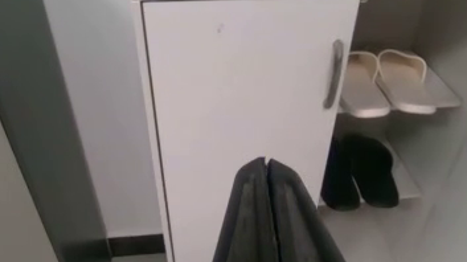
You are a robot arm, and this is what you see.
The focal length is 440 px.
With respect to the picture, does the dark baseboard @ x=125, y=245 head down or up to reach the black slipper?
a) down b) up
b
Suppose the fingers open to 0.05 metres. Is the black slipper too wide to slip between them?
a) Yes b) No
a
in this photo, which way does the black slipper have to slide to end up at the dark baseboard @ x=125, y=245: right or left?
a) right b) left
b
